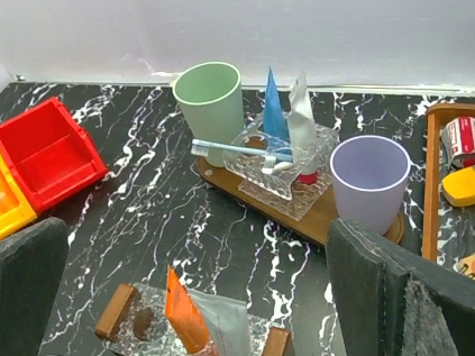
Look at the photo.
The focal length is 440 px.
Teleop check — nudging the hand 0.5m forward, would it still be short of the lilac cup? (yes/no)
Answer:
No.
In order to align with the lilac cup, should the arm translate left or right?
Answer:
right
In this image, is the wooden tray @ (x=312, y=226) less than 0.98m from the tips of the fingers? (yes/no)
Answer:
Yes.
